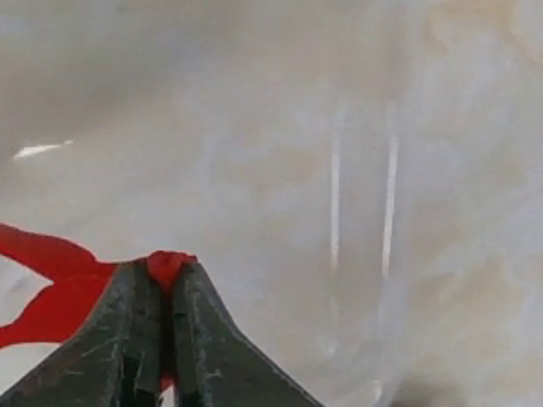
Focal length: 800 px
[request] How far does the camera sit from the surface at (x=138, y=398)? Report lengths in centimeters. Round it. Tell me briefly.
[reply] The camera sees the surface at (x=138, y=398) at a depth of 10 centimeters.
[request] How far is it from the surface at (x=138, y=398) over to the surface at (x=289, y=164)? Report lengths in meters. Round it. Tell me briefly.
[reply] The distance from the surface at (x=138, y=398) to the surface at (x=289, y=164) is 0.18 meters.
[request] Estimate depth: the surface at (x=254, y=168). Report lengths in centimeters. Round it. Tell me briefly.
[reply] The distance from the camera to the surface at (x=254, y=168) is 27 centimeters.
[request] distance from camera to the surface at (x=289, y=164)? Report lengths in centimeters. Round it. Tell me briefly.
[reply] The estimated depth of the surface at (x=289, y=164) from the camera is 27 centimeters.
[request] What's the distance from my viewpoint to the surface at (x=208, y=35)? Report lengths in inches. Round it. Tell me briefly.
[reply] The distance between the lens and the surface at (x=208, y=35) is 10 inches.
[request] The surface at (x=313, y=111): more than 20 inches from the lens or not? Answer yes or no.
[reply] No.
